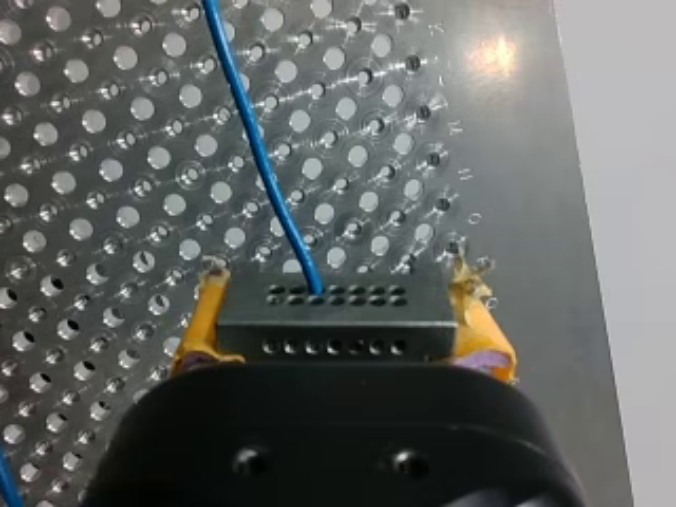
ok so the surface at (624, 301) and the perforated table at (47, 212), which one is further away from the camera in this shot the surface at (624, 301)
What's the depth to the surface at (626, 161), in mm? about 285 mm
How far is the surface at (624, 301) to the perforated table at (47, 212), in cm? about 26 cm
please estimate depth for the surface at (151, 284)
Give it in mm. about 269 mm
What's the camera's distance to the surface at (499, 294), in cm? about 28 cm
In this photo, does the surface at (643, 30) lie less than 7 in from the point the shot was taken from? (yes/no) no
